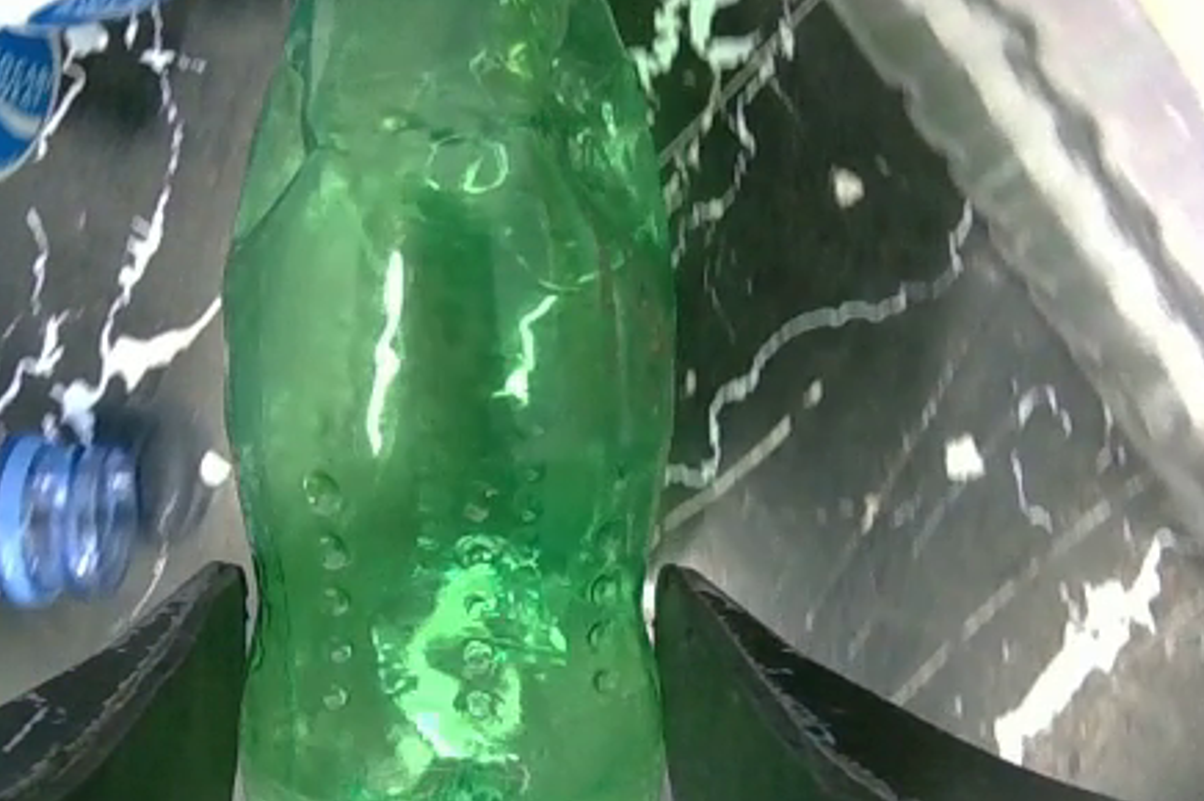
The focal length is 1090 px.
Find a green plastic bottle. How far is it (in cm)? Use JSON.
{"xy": [448, 421], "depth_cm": 12.9}
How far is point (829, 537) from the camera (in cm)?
18.7
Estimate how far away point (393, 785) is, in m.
0.143
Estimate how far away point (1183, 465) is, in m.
0.170
